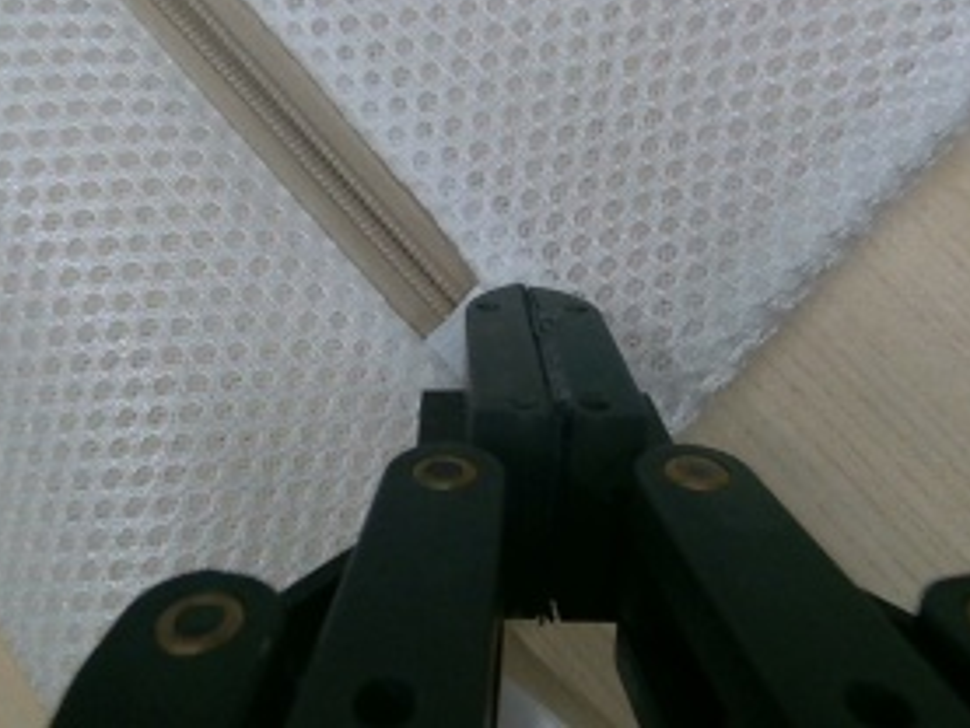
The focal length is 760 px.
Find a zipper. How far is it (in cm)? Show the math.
Location: (264, 117)
Edge pixels: (225, 118), (293, 58)
Apparent size = √((293 - 225)² + (118 - 58)²) = 91 px
Real size ≈ 1.4 cm
Depth = focal length × real size / apparent size = 760 × 1.4 / 91 = 11.7 cm
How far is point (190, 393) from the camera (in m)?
0.118
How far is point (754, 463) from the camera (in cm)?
10.9
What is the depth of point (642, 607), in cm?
6.9
